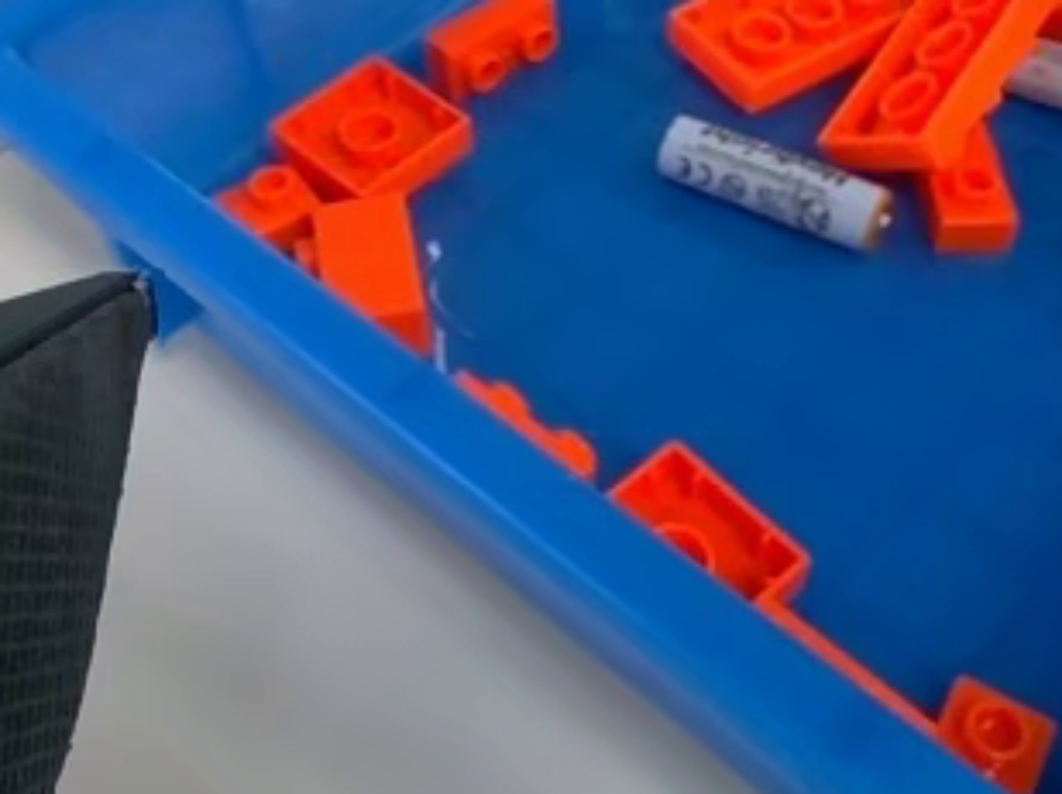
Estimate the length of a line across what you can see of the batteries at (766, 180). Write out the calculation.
Real size ~ 4.5 cm
Endpoints: (661, 140), (885, 226)
Size in pixels = sqrt((885 - 661)**2 + (226 - 140)**2) = 240 px
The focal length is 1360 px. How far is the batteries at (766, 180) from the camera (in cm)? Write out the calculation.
Depth = focal length * real size / size in pixels = 1360 * 4.5 / 240 = 25.5 cm
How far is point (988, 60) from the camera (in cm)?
25.6
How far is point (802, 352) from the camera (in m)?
0.24
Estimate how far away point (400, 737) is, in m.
0.20
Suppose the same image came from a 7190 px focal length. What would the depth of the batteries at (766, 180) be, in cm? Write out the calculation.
Depth = focal length * real size / size in pixels = 7190 * 4.5 / 240 = 134.8 cm
